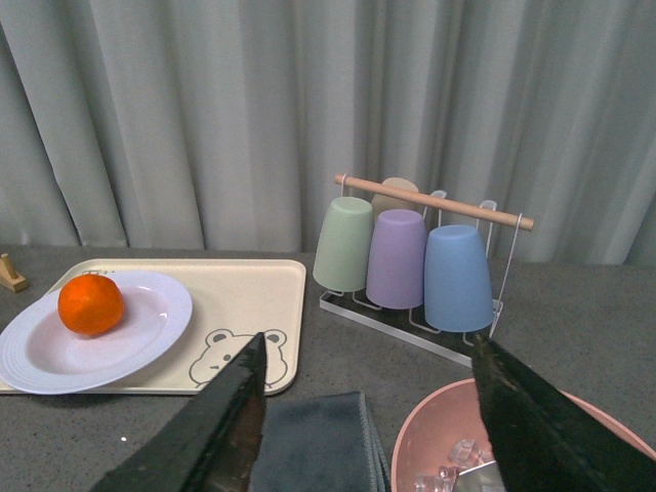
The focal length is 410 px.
What's the range from the camera to the pink bowl near x=429, y=441, in mm? No need to be exact.
Answer: 341 millimeters
What's the depth of point x=271, y=292 in this frame, in mm? No need to be exact.
Answer: 620 millimeters
Depth estimate for point x=130, y=343, please. In mm, please. No need to be exact.
Answer: 523 millimeters
Does point x=426, y=261 appear closer to the camera than point x=110, y=204 in this picture? Write 1 for yes and 0 for no.
Answer: 1
Straight-line distance, point x=130, y=343 to the pink bowl near x=429, y=441, in mm? No need to be exact.
Answer: 388 millimeters
Need depth of point x=304, y=334 from the camera. In mm, please. No need to be exact.
Answer: 541 millimeters
What's the depth to point x=316, y=183, in mm? No need to be exact.
Answer: 686 millimeters
